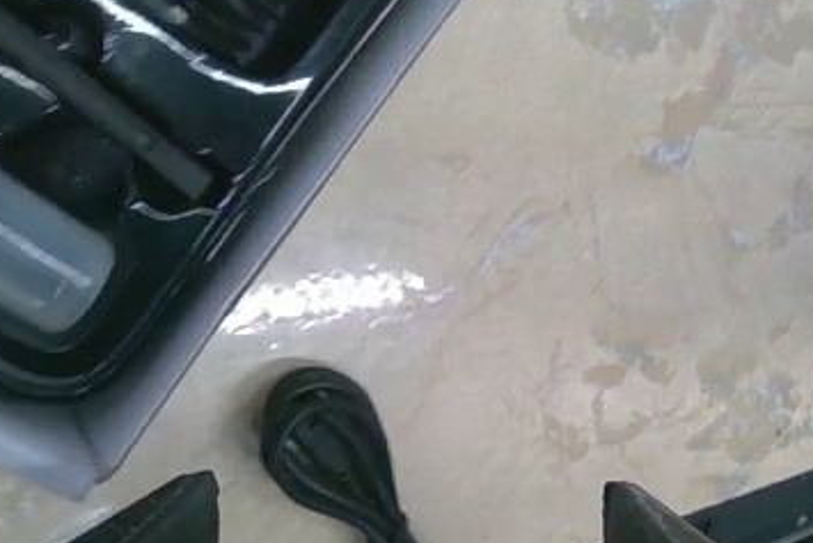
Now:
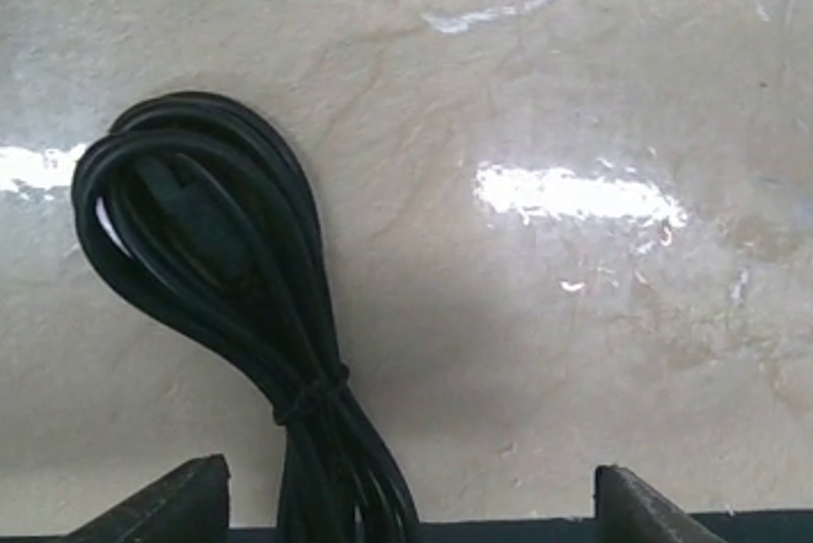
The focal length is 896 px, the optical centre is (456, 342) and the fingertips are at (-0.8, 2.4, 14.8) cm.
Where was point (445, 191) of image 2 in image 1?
[440, 390]
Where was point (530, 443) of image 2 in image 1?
[500, 529]
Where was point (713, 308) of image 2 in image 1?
[587, 420]
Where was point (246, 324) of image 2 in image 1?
[352, 499]
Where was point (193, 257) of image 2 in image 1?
[321, 467]
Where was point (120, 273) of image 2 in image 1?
[293, 486]
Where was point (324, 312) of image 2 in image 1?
[397, 480]
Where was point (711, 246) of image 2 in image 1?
[581, 385]
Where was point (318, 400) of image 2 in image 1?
[400, 535]
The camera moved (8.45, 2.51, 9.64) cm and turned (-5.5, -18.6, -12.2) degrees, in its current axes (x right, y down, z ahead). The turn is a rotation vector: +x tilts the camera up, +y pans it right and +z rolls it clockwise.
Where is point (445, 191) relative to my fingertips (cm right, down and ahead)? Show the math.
Match in image 1: (440, 390)
Lens distortion: small
Corrected for the turn = (440, 390) rotated by (5.5, 18.6, 12.2) degrees = (737, 332)
Disparity in x = 737 − 445 = 292 px
Pixels from centre = 737 − 456 = 281 px
Depth = (focal length × move right − pixels from centre × move ahead) / disparity = (896 × 8.45 − 281 × 9.64) / 292 = (7571.2 − 2708.84) / 292 = 4862.36 / 292 = 16.7 cm
Right of the camera = (x − centre x) × depth / focal length = (445 − 456) × 16.7 / 896 = -0.2 cm
Down from the camera = (y − centre y) × depth / focal length = (191 − 342) × 16.7 / 896 = -2.8 cm
Offset = (right, down, depth) − fingertips = (-0.2, -2.8, 16.7) − (-0.8, 2.4, 14.8) = (0.6, -5.2, 1.9) cm
Would closing now pinch that exact spot? no
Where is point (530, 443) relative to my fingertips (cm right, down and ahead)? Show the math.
Match in image 1: (500, 529)
Lens distortion: small
Corrected for the turn = (500, 529) rotated by (5.5, 18.6, 12.2) degrees = (767, 487)
Disparity in x = 767 − 530 = 237 px
Pixels from centre = 767 − 456 = 311 px
Depth = (focal length × move right − pixels from centre × move ahead) / disparity = (896 × 8.45 − 311 × 9.64) / 237 = (7571.2 − 2998.04) / 237 = 4573.16 / 237 = 19.3 cm
Right of the camera = (x − centre x) × depth / focal length = (530 − 456) × 19.3 / 896 = 1.6 cm
Down from the camera = (y − centre y) × depth / focal length = (443 − 342) × 19.3 / 896 = 2.2 cm
Offset = (right, down, depth) − fingertips = (1.6, 2.2, 19.3) − (-0.8, 2.4, 14.8) = (2.4, -0.2, 4.5) cm
Would closing now pinch that exact spot? no
